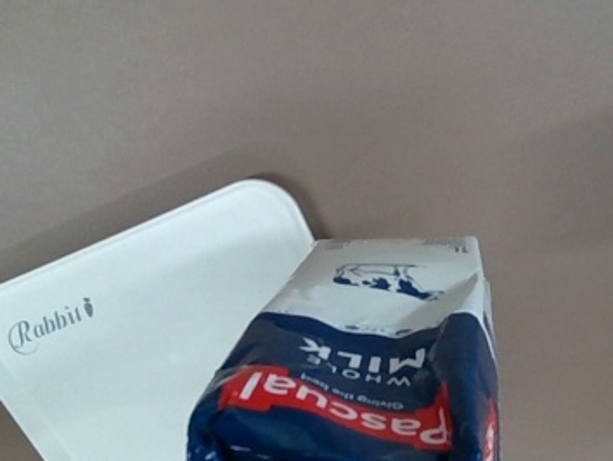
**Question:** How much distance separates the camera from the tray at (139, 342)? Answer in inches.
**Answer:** 21.4 in, roughly.

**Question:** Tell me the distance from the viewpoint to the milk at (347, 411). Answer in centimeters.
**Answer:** It's 13.3 cm away.

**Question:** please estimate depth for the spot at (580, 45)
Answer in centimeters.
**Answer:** Around 41.6 cm.

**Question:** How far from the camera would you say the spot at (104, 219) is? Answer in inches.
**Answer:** 20.4 in from the camera.

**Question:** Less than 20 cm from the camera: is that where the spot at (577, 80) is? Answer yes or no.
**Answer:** no

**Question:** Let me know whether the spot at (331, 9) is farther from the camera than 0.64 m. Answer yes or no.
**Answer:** no

